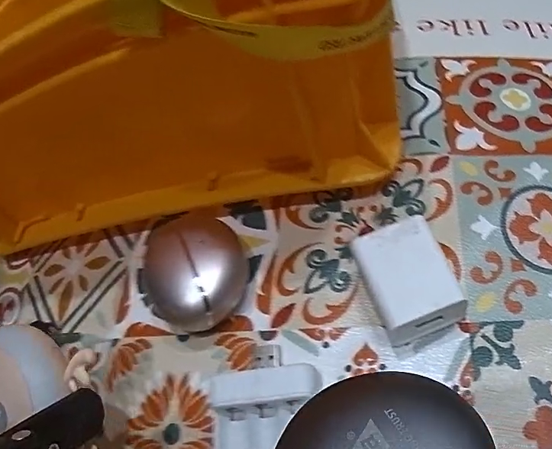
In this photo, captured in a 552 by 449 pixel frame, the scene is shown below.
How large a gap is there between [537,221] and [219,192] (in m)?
0.17

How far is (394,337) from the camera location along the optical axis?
18.6cm

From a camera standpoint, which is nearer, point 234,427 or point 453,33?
point 234,427

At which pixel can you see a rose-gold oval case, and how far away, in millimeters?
(195, 272), 213 millimeters

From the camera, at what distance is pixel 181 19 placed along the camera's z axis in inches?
6.44

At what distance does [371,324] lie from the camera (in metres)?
0.20

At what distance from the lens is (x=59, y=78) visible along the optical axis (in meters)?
0.19

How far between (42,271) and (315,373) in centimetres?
21.2

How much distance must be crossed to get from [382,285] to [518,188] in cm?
10.0

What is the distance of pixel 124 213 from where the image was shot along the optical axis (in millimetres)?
272

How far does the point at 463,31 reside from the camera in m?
0.32

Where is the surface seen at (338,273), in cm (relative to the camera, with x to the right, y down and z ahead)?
(3.0, 2.4, 22.4)

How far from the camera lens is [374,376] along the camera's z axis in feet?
0.34

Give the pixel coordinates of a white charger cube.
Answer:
(411,282)

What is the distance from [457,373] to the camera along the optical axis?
18.0cm

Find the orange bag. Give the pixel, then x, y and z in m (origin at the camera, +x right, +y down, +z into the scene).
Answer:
(159, 102), at (-0.055, -0.058, 0.212)

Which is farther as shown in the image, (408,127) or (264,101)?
(408,127)

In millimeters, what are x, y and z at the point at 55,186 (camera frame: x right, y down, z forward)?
(-136, -30, 269)

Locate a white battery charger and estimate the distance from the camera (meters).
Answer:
[262, 397], 0.184 meters

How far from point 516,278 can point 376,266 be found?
0.07 metres
